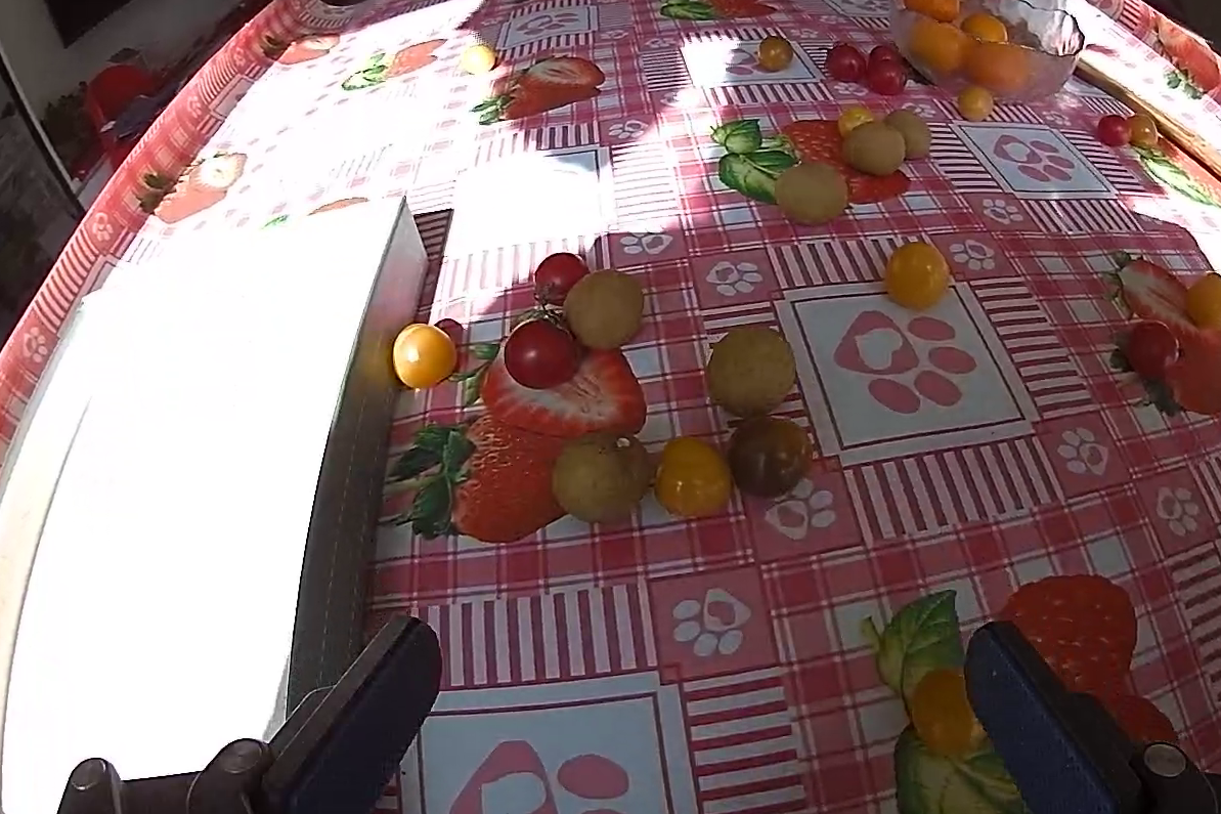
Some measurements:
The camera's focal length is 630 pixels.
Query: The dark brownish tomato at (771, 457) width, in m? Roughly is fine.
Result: 0.02 meters.
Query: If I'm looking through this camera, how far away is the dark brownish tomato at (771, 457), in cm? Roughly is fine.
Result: 16 centimeters.
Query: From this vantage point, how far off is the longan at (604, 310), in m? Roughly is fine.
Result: 0.19 meters.
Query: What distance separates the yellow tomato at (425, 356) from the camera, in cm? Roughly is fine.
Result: 19 centimeters.
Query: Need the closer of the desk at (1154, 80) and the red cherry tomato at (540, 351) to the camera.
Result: The red cherry tomato.
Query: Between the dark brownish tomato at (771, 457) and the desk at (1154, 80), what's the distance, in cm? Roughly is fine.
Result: 47 centimeters.
